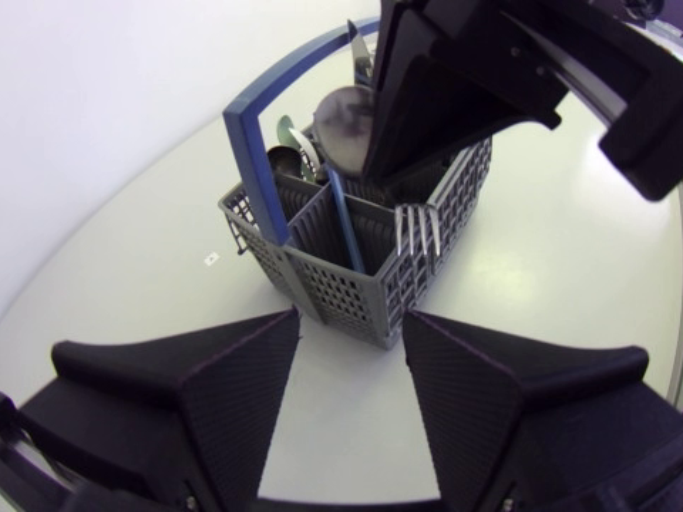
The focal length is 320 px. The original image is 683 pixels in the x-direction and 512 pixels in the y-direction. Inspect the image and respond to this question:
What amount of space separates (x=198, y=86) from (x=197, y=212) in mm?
359

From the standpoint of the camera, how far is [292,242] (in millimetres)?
204

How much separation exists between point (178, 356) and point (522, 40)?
0.103 meters

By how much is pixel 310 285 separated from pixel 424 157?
135 mm

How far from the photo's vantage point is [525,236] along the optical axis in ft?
0.998

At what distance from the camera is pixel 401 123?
10.2 centimetres

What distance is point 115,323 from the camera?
33.8 cm

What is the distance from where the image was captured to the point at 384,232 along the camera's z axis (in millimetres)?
231

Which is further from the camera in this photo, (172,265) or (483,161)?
(172,265)

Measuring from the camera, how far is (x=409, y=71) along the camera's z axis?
8.0 cm

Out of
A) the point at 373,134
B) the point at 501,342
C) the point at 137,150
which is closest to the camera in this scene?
the point at 501,342

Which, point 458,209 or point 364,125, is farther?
point 458,209

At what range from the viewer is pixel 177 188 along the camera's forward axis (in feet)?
1.625

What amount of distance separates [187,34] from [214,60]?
3.69 inches

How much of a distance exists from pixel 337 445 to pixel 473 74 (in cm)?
25.2

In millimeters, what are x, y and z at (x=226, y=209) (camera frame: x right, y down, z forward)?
(-89, -35, 236)

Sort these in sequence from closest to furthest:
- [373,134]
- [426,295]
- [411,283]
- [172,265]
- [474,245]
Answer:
[373,134] → [411,283] → [426,295] → [474,245] → [172,265]

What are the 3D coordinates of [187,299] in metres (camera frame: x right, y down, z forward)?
(-0.179, 0.053, 0.342)

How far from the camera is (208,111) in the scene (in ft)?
2.100

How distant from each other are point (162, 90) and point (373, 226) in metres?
0.595

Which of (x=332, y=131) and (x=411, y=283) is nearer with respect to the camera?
(x=332, y=131)

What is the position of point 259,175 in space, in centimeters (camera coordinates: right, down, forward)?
(-4.3, -4.2, 16.2)

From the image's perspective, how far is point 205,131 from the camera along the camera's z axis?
0.614m
